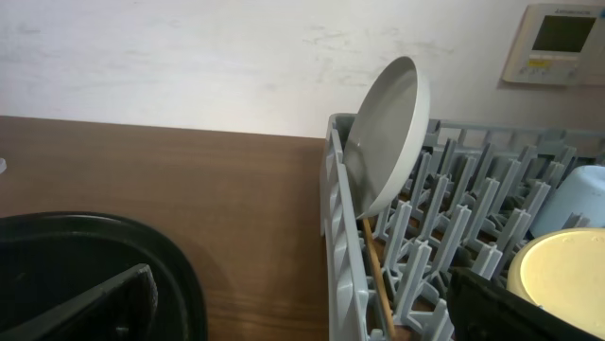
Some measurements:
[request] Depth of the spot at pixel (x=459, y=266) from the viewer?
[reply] I'd say 320 mm.
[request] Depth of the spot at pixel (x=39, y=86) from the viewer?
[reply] I'd say 607 mm.
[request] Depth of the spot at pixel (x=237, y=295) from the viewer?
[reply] I'd say 292 mm.
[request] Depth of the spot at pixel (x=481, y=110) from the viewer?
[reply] I'd say 581 mm.
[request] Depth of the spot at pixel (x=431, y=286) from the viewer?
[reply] I'd say 279 mm.
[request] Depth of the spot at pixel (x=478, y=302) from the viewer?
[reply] I'd say 79 mm.
